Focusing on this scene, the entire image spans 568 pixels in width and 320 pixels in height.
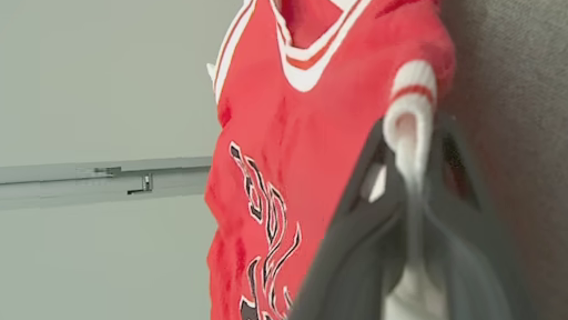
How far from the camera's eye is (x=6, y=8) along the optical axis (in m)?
0.681

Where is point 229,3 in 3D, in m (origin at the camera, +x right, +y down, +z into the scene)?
(-0.072, -0.206, 0.733)

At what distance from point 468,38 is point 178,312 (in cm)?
93.7

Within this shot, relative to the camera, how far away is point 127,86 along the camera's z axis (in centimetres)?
77.0

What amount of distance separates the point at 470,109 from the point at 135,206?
77.7 centimetres

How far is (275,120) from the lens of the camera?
0.250m

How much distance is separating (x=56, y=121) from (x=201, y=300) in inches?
15.60

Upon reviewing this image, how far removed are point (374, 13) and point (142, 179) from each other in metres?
0.739

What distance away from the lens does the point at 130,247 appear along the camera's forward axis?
2.979 ft

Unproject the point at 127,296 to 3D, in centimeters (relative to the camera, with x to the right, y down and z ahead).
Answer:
(-23.6, 20.7, 95.4)

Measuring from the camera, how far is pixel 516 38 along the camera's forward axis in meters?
0.124

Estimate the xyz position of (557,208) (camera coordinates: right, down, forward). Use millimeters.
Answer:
(64, 12, 122)

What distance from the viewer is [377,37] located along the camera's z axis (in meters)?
0.151

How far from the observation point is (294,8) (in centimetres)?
23.5

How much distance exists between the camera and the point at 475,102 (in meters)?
0.143

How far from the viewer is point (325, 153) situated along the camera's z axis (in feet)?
0.647
